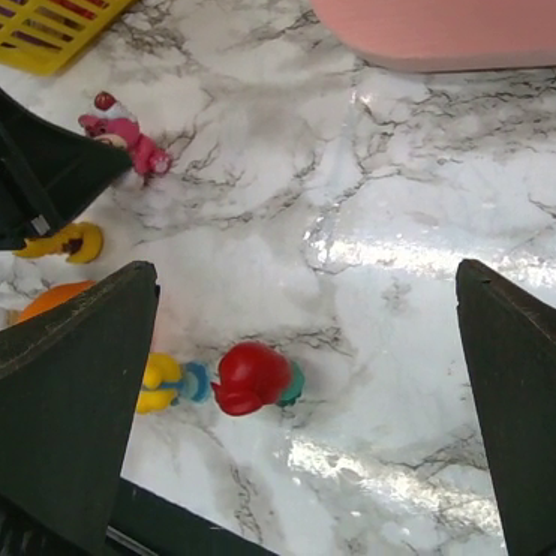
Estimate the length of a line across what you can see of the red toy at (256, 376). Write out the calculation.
Real size ≈ 3.0 cm
Opposite edges: (249, 342), (263, 405)
Size in the image = √((263 − 249)² + (405 − 342)²) = 65 px
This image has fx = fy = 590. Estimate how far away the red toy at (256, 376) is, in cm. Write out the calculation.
Depth = focal length × real size / size in the image = 590 × 3.0 / 65 = 27.2 cm
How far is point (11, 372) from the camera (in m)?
0.08
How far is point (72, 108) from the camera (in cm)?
48.3
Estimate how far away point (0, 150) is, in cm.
28.8
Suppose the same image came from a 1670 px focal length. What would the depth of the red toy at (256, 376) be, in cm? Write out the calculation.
Depth = focal length × real size / size in the image = 1670 × 3.0 / 65 = 77.1 cm
